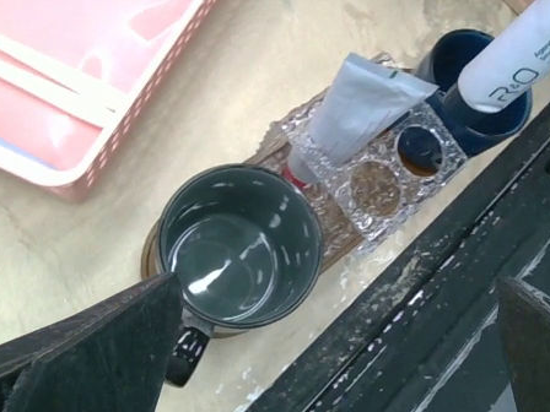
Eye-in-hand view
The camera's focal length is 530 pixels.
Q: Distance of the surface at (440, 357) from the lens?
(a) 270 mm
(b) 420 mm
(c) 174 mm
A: b
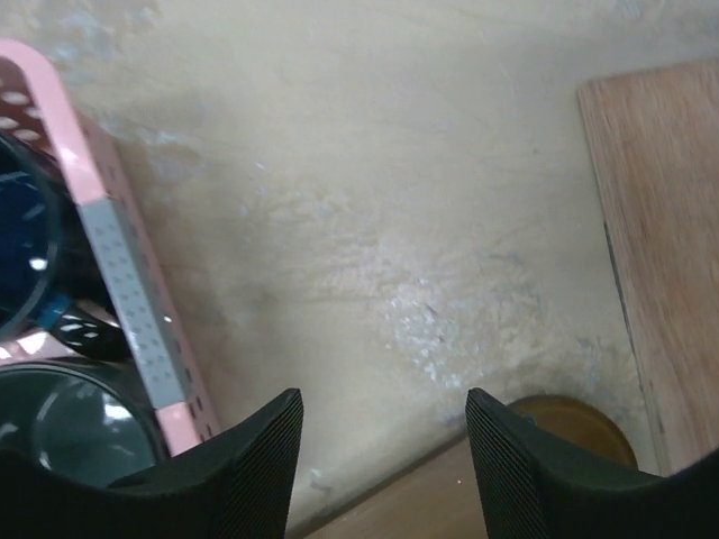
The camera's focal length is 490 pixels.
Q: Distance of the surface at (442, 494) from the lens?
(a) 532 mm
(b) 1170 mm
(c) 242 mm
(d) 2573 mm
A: c
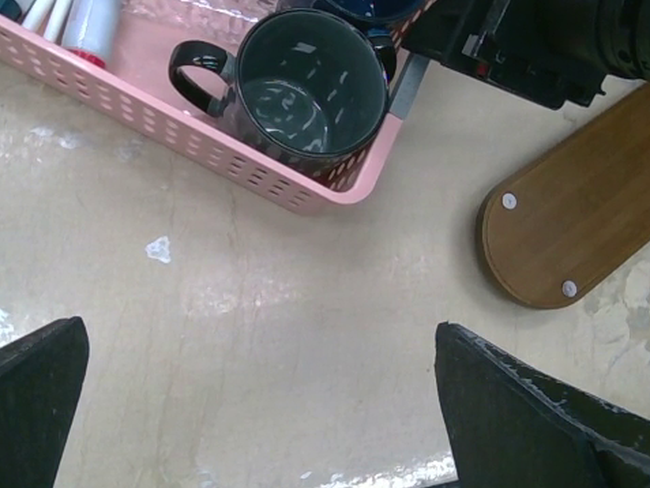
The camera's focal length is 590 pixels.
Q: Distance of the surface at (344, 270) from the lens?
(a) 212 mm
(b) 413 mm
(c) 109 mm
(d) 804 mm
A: b
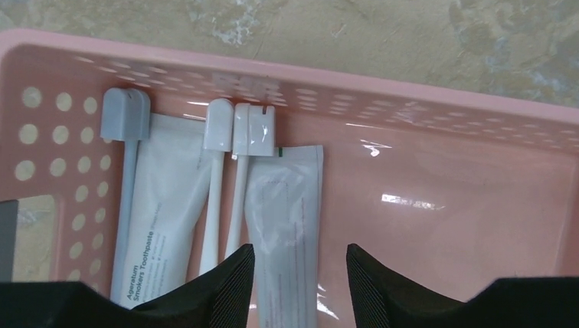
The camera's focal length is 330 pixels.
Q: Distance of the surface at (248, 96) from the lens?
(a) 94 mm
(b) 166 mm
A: b
